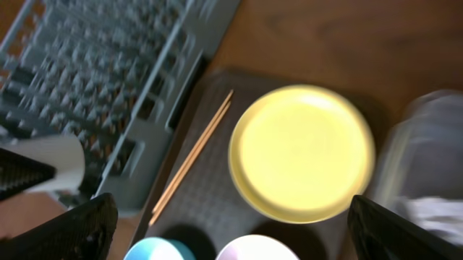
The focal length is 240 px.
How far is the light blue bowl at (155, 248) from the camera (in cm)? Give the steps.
Actual size: about 8.5 cm
Edge pixels: (130, 248), (189, 248)
Apparent size = 189 - 130 = 59 px
Distance from the camera = focal length * actual size / apparent size = 240 * 8.5 / 59 = 34.6 cm
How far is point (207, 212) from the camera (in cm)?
36.2
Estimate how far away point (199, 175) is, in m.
0.38
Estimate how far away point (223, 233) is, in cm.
34.6
